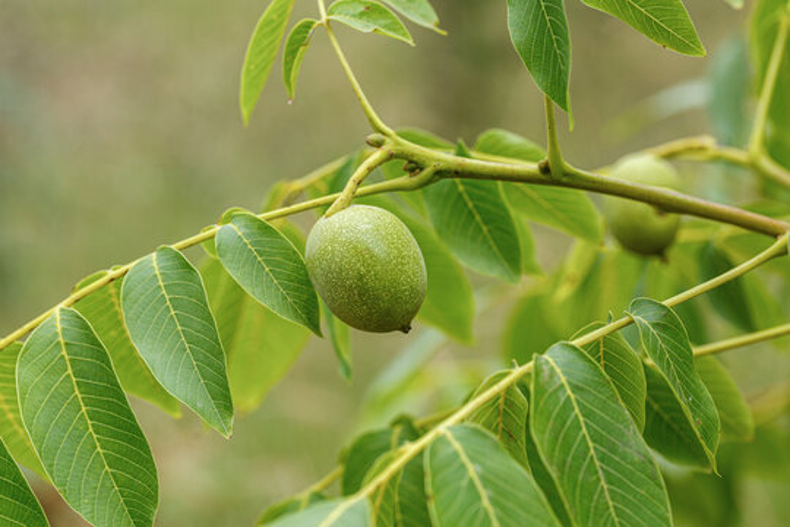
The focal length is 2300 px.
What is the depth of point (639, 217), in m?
0.776
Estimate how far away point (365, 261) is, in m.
0.655
